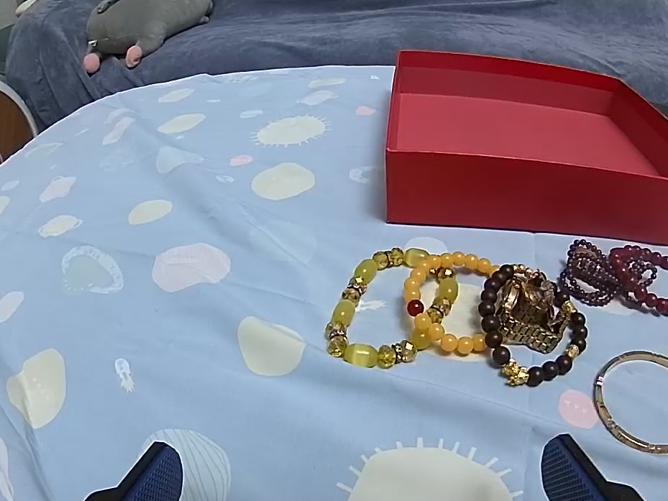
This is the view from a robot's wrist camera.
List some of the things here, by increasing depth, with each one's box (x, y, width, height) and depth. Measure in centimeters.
dark brown bead bracelet: [478, 265, 110, 122]; 19.0 cm
orange bead bracelet: [403, 251, 95, 105]; 19.1 cm

